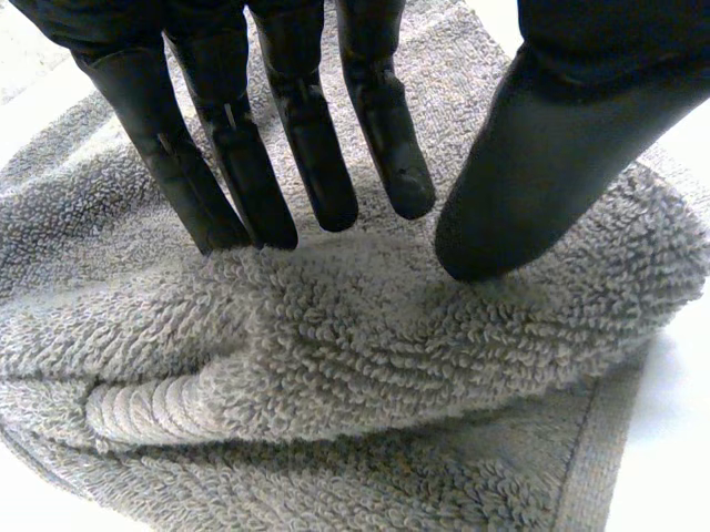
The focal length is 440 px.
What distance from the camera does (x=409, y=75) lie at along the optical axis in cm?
22.6

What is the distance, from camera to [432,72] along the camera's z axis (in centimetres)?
22.1

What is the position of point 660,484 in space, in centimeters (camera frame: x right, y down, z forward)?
(7.4, 5.2, 10.4)

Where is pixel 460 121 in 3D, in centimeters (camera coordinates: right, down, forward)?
(4.6, -6.5, 18.9)

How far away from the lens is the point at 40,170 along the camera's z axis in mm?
289

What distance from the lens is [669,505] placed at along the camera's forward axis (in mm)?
102

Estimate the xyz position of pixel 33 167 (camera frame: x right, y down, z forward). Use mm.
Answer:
(-218, -69, 291)

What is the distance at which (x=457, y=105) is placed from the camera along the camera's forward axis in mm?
196

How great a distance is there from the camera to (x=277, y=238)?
130 mm

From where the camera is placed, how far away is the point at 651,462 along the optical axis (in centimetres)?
10.7

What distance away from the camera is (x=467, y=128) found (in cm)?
18.5

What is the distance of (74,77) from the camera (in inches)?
24.95
